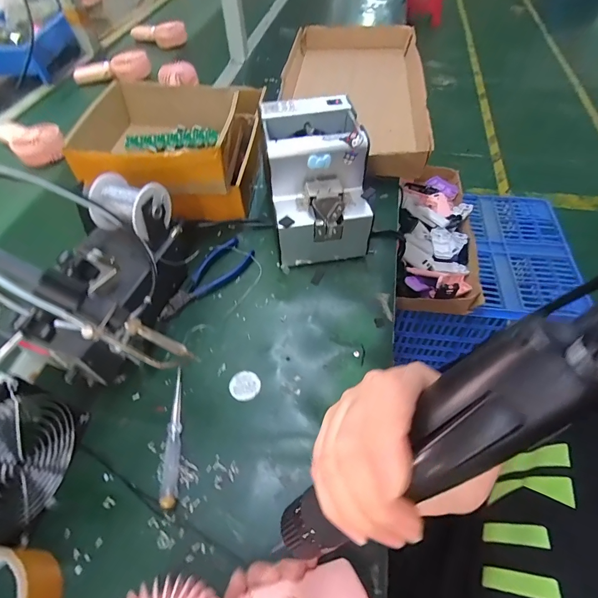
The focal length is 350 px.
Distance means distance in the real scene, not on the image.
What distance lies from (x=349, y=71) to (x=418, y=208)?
1.386ft

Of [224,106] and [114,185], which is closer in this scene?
[114,185]

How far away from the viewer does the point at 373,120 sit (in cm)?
105.6

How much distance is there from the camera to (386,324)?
1.447 feet

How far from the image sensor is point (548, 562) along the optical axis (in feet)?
0.667

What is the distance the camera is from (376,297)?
466mm

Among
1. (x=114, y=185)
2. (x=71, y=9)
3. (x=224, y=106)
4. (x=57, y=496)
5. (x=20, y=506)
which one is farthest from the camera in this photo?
(x=71, y=9)

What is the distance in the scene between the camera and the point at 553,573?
0.656ft

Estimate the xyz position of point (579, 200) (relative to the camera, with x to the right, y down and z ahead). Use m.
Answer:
(1.300, -0.455, 1.612)

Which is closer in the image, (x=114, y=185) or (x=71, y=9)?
(x=114, y=185)

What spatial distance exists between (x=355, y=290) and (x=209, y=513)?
1.003 feet

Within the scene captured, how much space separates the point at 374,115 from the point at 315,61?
0.229 meters

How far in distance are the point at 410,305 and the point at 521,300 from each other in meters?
0.280

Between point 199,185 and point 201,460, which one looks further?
point 199,185

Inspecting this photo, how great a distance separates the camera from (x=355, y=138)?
415mm

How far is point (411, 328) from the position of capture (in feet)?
3.028

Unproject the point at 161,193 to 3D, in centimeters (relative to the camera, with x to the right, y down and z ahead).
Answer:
(-16.0, -12.2, 40.5)

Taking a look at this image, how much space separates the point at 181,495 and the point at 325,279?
302 millimetres

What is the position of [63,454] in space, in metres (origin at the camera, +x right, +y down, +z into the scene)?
(-0.223, 0.147, 0.330)

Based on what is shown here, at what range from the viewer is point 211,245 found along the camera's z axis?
0.524 m

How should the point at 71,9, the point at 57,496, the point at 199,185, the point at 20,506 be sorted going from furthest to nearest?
the point at 71,9 > the point at 199,185 > the point at 57,496 > the point at 20,506

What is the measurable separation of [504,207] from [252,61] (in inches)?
32.32

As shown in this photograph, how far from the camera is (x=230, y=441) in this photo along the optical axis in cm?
36.3
